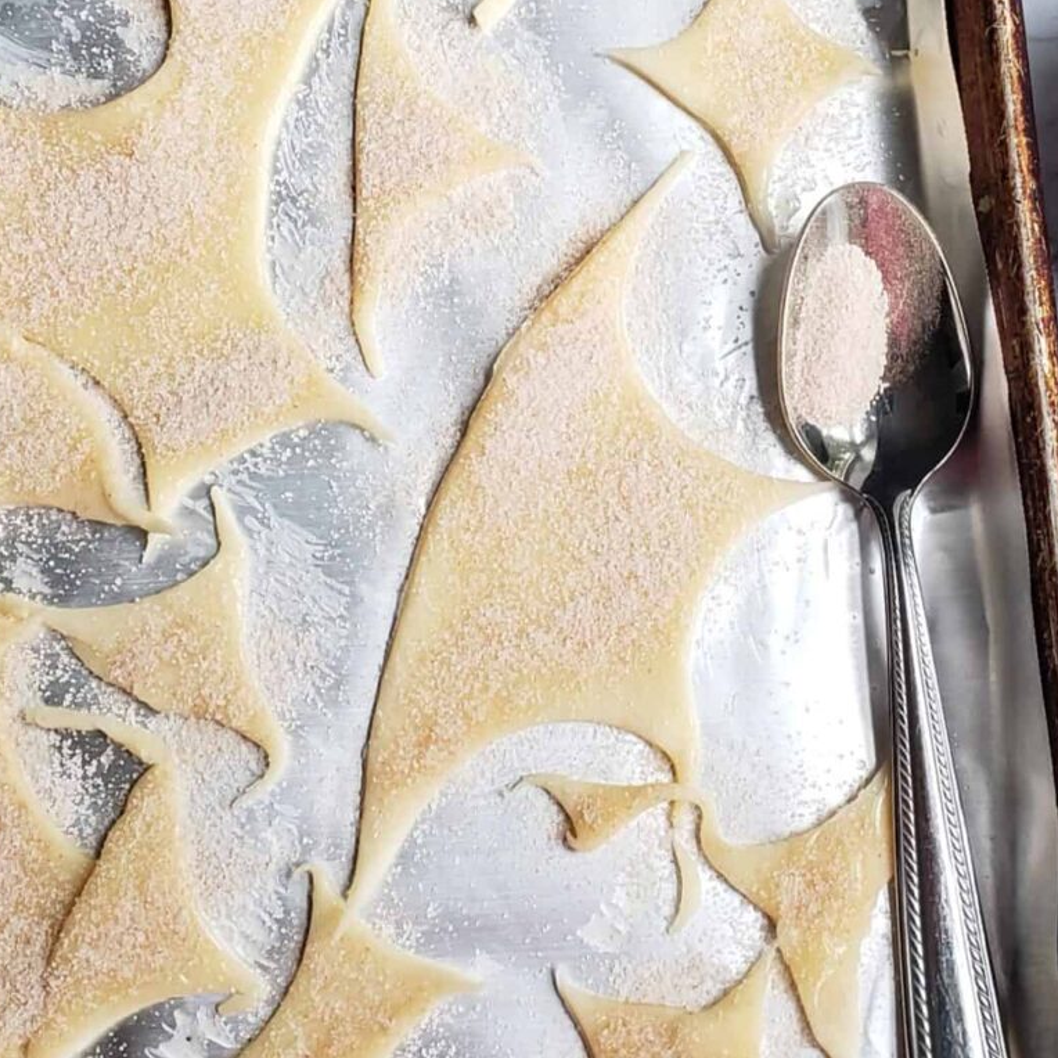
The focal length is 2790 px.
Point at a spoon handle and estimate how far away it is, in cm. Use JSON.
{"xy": [935, 878], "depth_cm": 42.4}
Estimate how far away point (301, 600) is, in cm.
43.6
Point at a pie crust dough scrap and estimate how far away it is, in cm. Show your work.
Pixel: (554, 554)
Edge pixels: (369, 891), (673, 165)
Apparent size = sqrt((673 - 369)^2 + (891 - 165)^2) = 787 px
Physical size ≈ 12.3 cm
Depth = focal length * physical size / apparent size = 2790 * 12.3 / 787 = 43.6 cm
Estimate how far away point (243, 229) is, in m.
0.441
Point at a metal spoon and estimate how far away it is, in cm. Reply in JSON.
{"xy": [920, 727], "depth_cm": 42.9}
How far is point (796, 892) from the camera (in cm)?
42.8
